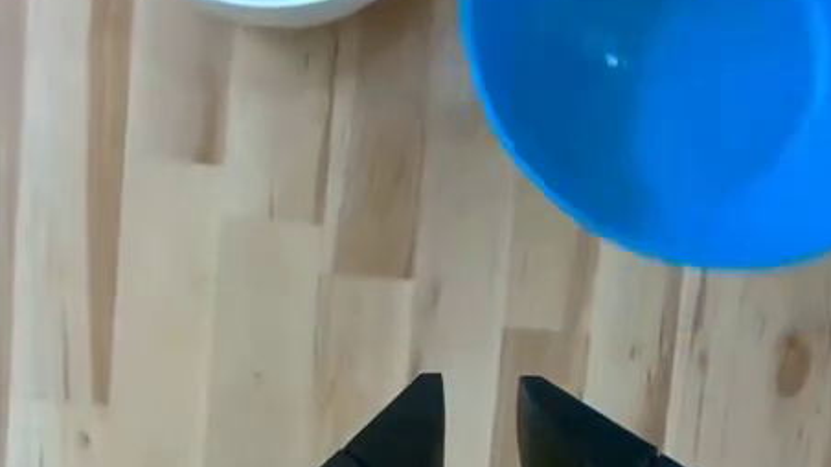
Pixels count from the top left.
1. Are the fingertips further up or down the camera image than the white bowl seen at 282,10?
Down.
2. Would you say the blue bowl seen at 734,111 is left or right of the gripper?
right
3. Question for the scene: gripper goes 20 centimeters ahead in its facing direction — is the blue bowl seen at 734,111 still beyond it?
Nope.
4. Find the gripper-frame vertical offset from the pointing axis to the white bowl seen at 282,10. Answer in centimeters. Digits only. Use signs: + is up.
8.6
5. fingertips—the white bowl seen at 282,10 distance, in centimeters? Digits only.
18.6
